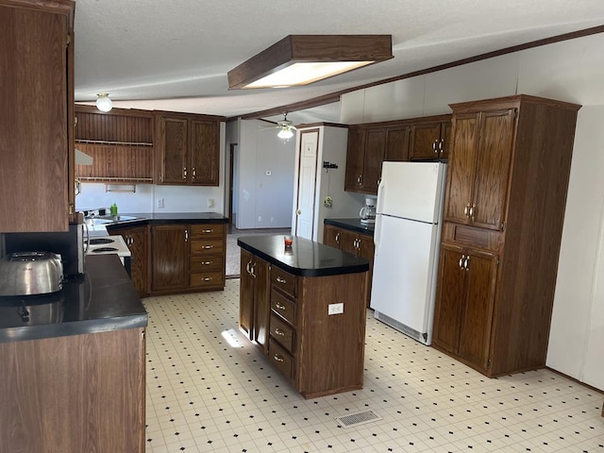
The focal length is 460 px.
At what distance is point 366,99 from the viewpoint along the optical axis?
580 cm

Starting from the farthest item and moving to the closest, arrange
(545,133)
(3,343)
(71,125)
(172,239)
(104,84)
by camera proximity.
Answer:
(172,239), (104,84), (545,133), (71,125), (3,343)

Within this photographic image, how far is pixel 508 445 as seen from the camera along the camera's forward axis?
2.64 metres

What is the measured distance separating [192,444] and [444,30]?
3001mm

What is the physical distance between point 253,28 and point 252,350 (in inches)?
98.7

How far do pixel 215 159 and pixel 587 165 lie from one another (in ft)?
12.8

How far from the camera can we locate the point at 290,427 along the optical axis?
9.02 feet

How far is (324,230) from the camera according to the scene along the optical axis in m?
5.71

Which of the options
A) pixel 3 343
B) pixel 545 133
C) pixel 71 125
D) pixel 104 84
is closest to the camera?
pixel 3 343

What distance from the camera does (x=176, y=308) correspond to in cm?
485

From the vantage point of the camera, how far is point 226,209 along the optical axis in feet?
36.3

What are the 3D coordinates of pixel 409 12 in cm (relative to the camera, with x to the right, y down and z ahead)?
(59, -118, 252)

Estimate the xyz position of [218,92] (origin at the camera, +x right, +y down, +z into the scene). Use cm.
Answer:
(-96, -155, 524)

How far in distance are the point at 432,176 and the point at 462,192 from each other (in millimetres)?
317

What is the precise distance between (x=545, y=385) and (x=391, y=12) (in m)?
2.91

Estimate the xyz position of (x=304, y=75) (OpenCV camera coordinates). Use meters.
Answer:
(0.02, -1.08, 3.26)

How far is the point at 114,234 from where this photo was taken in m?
4.54

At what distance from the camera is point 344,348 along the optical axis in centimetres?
312

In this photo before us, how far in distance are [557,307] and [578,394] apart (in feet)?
2.20

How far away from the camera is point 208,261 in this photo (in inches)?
210

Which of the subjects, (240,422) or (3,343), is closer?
(3,343)

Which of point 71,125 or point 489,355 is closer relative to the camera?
point 71,125

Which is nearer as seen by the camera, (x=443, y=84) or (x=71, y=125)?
(x=71, y=125)
